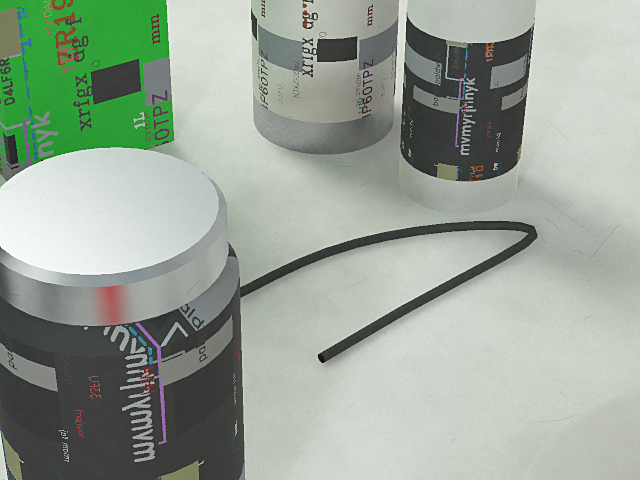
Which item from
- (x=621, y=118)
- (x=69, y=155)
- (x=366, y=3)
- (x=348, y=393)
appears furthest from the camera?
(x=621, y=118)

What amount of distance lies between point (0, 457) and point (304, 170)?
190 millimetres

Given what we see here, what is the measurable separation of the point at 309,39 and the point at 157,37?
0.060 metres

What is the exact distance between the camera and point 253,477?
0.433 metres

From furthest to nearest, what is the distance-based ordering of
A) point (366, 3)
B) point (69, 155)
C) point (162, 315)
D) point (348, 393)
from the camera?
point (366, 3), point (348, 393), point (69, 155), point (162, 315)

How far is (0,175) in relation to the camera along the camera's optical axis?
1.872ft

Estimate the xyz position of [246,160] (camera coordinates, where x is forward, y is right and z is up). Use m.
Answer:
(0.582, -0.030, 0.032)

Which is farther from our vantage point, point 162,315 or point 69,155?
point 69,155

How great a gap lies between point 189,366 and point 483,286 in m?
0.195

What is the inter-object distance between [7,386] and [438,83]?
231 millimetres

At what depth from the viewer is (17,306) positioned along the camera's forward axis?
0.331 metres

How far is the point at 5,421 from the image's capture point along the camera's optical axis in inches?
14.12

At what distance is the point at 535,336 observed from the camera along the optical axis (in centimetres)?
49.0

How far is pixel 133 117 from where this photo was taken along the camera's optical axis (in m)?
0.575

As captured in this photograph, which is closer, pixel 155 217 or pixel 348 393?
pixel 155 217

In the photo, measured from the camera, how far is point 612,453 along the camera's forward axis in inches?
16.67

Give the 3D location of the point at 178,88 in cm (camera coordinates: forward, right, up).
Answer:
(63.1, -6.2, 6.7)

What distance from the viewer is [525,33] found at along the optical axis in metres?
0.517

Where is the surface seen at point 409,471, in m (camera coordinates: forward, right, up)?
(0.435, 0.027, -0.070)

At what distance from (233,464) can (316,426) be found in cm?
7.9

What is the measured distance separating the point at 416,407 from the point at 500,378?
32mm

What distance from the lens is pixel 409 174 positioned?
555 millimetres
